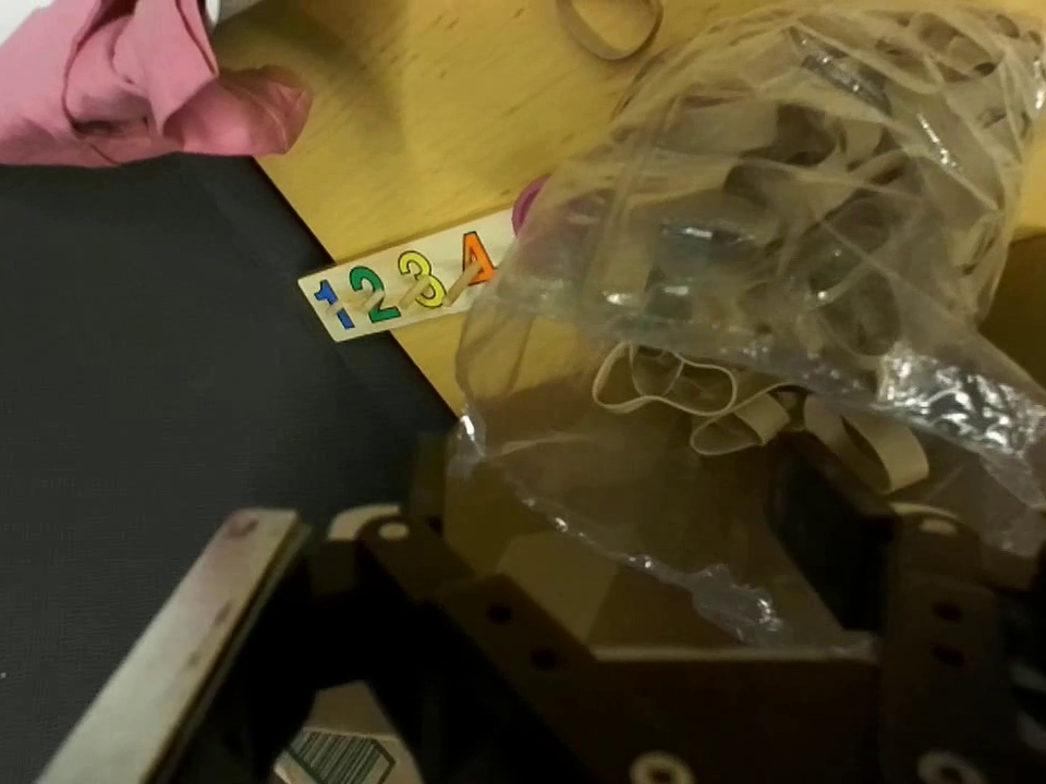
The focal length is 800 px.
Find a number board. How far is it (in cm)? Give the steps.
Location: (406, 277)
Edges: (402, 243), (427, 320)
Size in pixels = √((427 − 402)² + (320 − 243)²) = 81 px
Physical size ≈ 5.3 cm
Depth = focal length × physical size / size in pixels = 800 × 5.3 / 81 = 52.3 cm
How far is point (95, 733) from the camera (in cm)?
8.0
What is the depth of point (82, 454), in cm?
44.3
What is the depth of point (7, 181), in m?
0.446
